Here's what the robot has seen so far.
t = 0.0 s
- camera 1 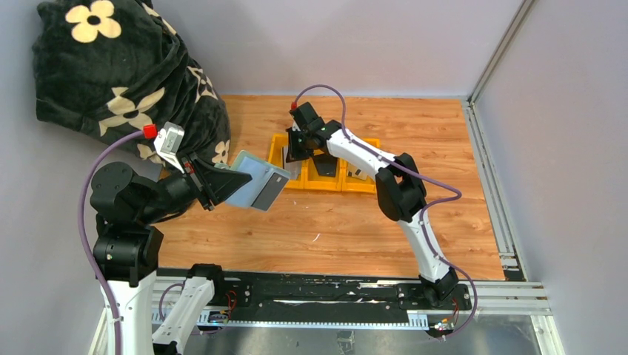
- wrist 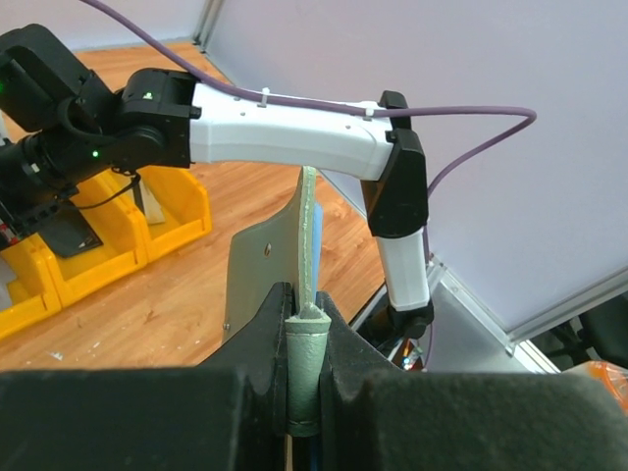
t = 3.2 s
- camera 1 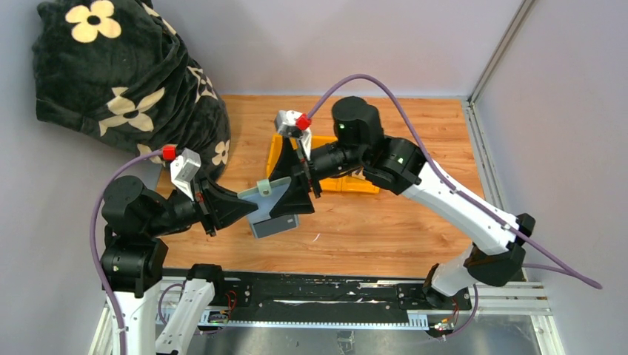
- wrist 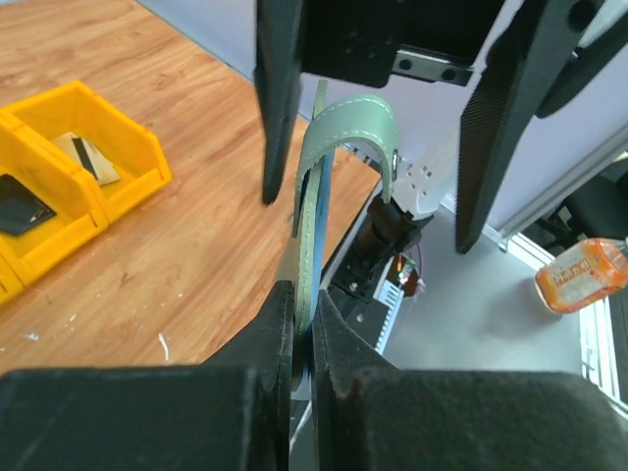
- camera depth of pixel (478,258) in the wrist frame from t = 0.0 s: 92.2 cm
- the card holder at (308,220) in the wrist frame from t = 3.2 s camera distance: 12.0 cm
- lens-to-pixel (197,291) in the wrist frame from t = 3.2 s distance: 55.6 cm
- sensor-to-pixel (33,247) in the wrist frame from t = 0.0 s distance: 45.3 cm
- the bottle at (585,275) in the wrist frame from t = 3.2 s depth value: 77.6 cm
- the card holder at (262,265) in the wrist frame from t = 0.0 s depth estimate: 18.1 cm
